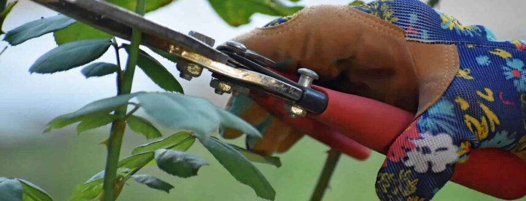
Input: Along whichever side is longest, how long is the green leaf at (191, 113)?
(a) 0.08 m
(b) 0.05 m
Output: (b)
Input: Could you estimate how far the green leaf at (191, 113) is from the camera?
(a) 0.72 m
(b) 0.40 m
Output: (b)
Input: From where this photo was taken, how far away is the red shear handle at (314, 128)?
(a) 0.61 m
(b) 1.93 m
(c) 1.09 m
Output: (a)
